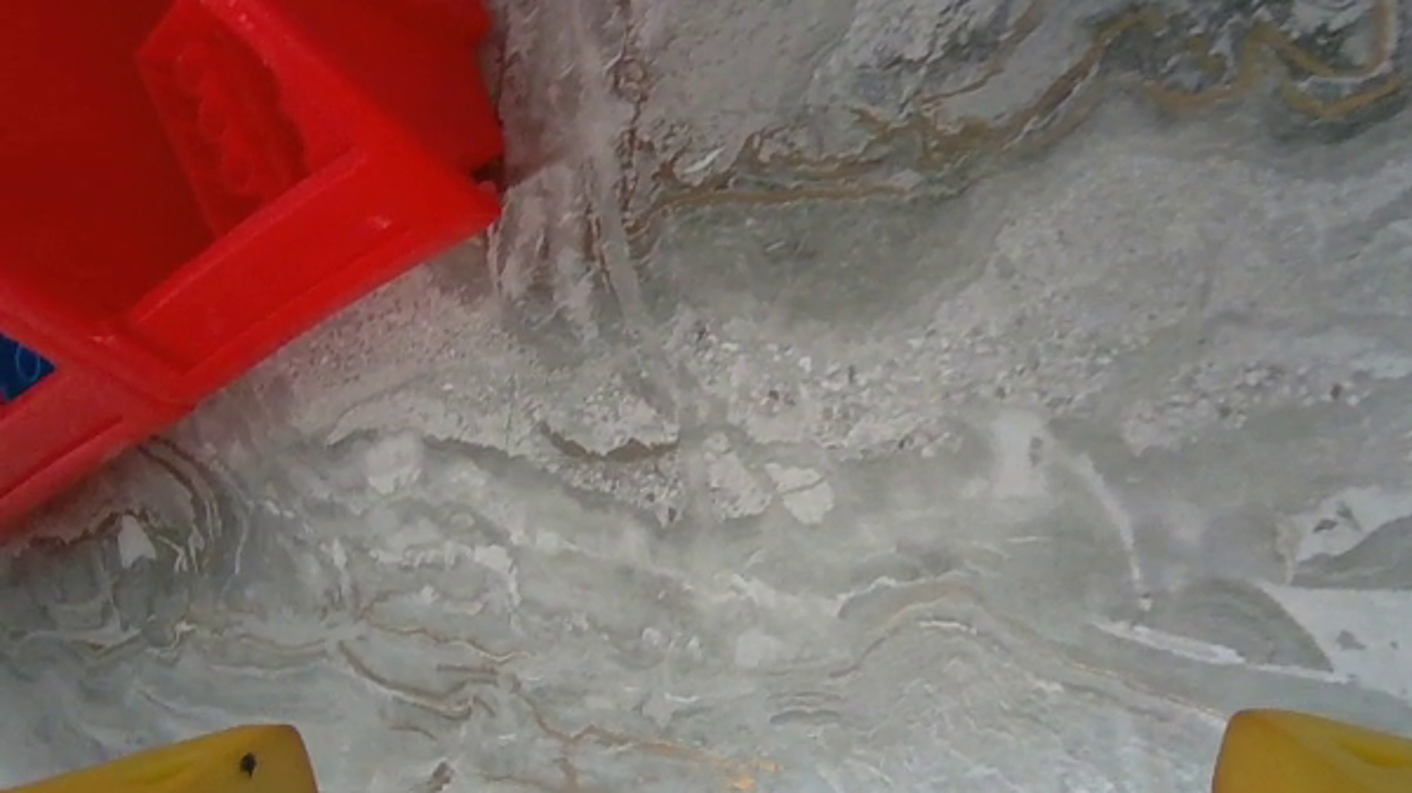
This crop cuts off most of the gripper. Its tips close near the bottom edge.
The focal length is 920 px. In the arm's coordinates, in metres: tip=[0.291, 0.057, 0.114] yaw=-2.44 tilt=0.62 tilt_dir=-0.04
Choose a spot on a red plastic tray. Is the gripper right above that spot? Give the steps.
Red plastic tray: pixel (248, 125)
Where the gripper would land: (998, 574)
Offset right in the picture ≈ -0.182 m
Offset up in the picture ≈ 0.107 m
Picture right, in the arm's axes = (cos(yaw), sin(yaw)) = (cos(-2.44), sin(-2.44)) = (-0.764, -0.645)
Picture up, in the arm's axes = (-sin(yaw), cos(yaw)) = (0.645, -0.764)
Move = offset right * picture right + offset up * picture up = -0.182 * (-0.764, -0.645) + 0.107 * (0.645, -0.764) = (0.208, 0.036) m
New position = tip + move = (0.291, 0.057) + (0.208, 0.036) = (0.499, 0.093) m
Length of the move = sqrt(0.208^2 + 0.036^2) = 0.211 m
Lined up (within 0.02 m)? 0.211 >= 0.02, so no
